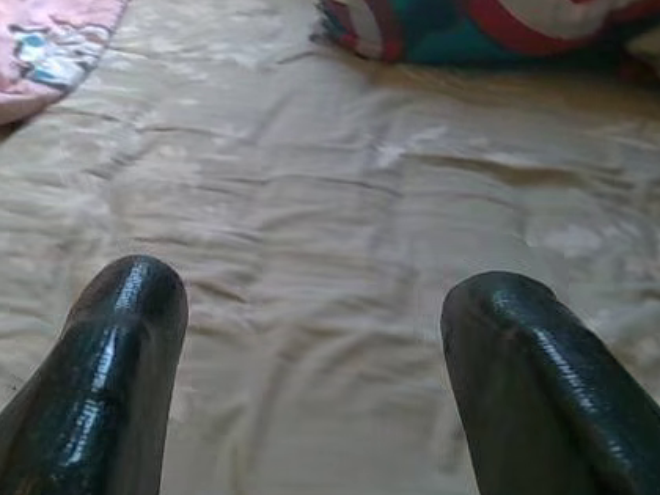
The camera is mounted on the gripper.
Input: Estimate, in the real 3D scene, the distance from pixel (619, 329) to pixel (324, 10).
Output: 25.0 in
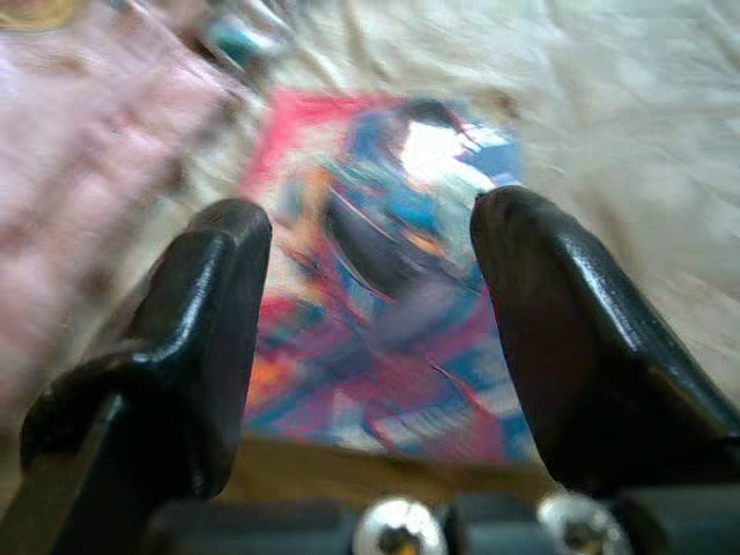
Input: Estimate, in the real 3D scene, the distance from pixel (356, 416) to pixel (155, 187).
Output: 6.5 in
